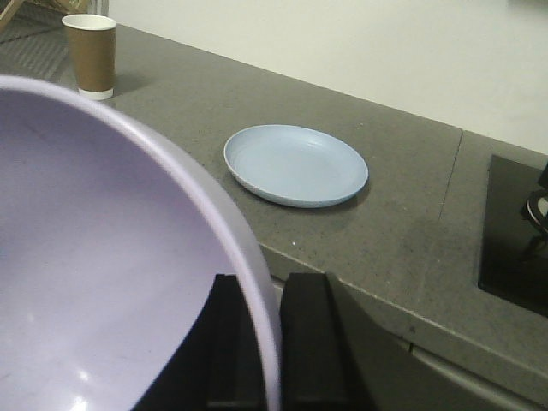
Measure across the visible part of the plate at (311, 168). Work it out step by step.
True size ≈ 21.7 cm
Endpoints: (224, 153), (366, 179)
Size in pixels = √((366 − 224)² + (179 − 153)²) = 144 px
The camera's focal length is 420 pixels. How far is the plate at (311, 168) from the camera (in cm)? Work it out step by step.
Distance = focal length × true size ÷ size in pixels = 420 × 21.7 ÷ 144 = 63.3 cm
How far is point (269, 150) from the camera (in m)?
0.706
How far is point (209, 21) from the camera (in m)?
1.099
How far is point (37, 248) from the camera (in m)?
0.153
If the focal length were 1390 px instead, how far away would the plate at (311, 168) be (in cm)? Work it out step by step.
Distance = focal length × true size ÷ size in pixels = 1390 × 21.7 ÷ 144 = 209.5 cm
